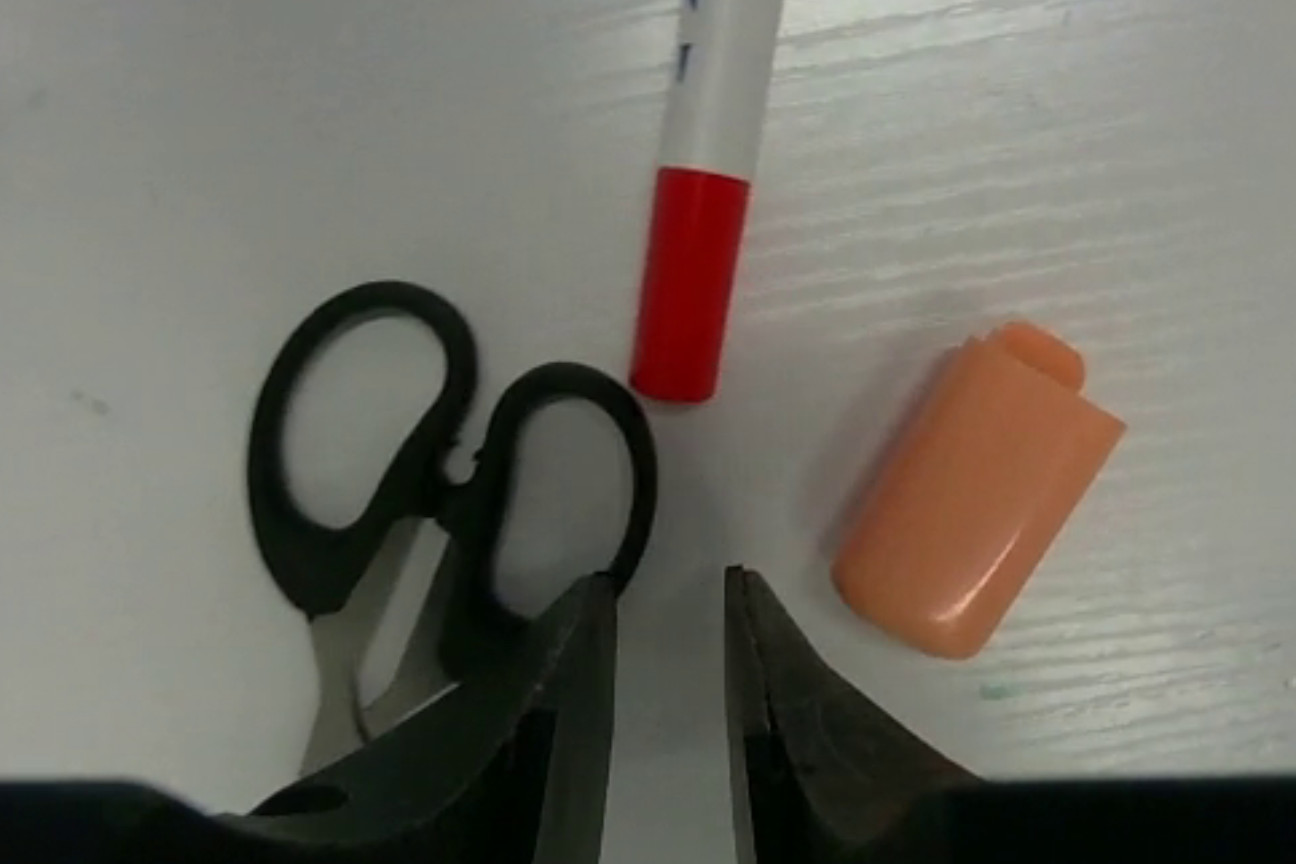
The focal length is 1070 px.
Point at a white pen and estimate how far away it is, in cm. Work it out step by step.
Pixel: (744, 36)
Edge pixels: (668, 95), (764, 109)
Size in pixels = √((764 − 668)² + (109 − 95)²) = 97 px
Physical size ≈ 1.3 cm
Distance from the camera = focal length × physical size ÷ size in pixels = 1070 × 1.3 ÷ 97 = 14.3 cm
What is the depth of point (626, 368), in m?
0.152
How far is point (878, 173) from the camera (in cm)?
14.5
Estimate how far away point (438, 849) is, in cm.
6.5
